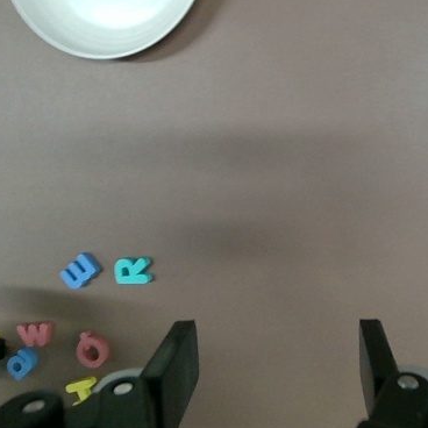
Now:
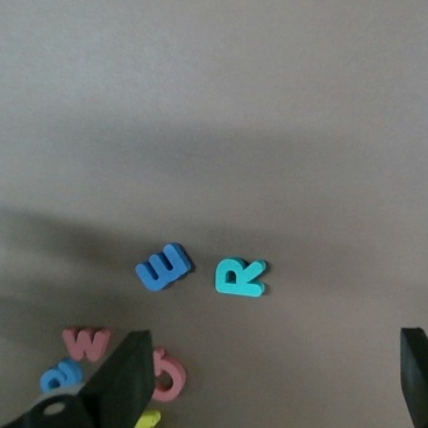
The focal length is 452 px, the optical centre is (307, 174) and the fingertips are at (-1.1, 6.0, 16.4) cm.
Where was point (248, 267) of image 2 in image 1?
[135, 263]
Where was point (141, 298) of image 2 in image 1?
[67, 295]
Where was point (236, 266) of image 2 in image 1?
[128, 263]
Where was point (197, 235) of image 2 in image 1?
[97, 245]
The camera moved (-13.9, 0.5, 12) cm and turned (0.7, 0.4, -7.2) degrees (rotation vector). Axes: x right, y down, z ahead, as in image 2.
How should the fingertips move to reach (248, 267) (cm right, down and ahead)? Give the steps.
Same point in image 1: (135, 263)
Lens distortion: small
Without the rotation = (135, 263) rotated by (-0.7, -0.4, 7.2) degrees = (121, 246)
Disparity in x = 121 - 248 = -127 px
Pixels from centre = 121 - 307 = -186 px
Depth = (focal length · move right - pixels from centre · move ahead) / disparity = (452 · (-13.9) - (-186) · 12) / (-127) = (-6282.8 - (-2232)) / (-127) = -4050.8 / (-127) = 31.9 cm
Right of the camera = (x - centre x) · depth / focal length = (248 - 307) · 31.9 / 452 = -4.2 cm
Down from the camera = (y - centre y) · depth / focal length = (267 - 174) · 31.9 / 452 = 6.6 cm
Offset = (right, down, depth) - fingertips = (-4.2, 6.6, 31.9) - (-1.1, 6.0, 16.4) = (-3.1, 0.6, 15.5) cm
If I closed now, would that point be between the fingertips? no
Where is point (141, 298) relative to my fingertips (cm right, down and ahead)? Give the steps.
Same point in image 1: (67, 295)
Lens distortion: small
Without the rotation = (67, 295) rotated by (-0.7, -0.4, 7.2) degrees = (48, 270)
Disparity in x = 48 - 141 = -93 px
Pixels from centre = 48 - 307 = -259 px
Depth = (focal length · move right - pixels from centre · move ahead) / disparity = (452 · (-13.9) - (-259) · 12) / (-93) = (-6282.8 - (-3108)) / (-93) = -3174.8 / (-93) = 34.1 cm
Right of the camera ≈ -12.6 cm
Down from the camera ≈ 9.5 cm
Offset = (right, down, depth) - fingertips = (-12.6, 9.5, 34.1) - (-1.1, 6.0, 16.4) = (-11.5, 3.5, 17.7) cm
If I closed now, would that point be between the fingertips? no
